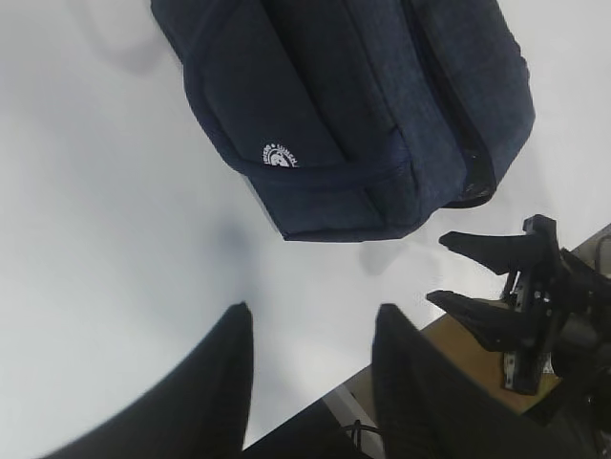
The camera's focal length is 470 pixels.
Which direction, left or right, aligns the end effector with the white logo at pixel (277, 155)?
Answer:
left
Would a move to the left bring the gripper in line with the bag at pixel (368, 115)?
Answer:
No
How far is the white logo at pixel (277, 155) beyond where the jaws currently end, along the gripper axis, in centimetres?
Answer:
19.0
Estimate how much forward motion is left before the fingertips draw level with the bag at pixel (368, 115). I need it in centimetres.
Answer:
15.3
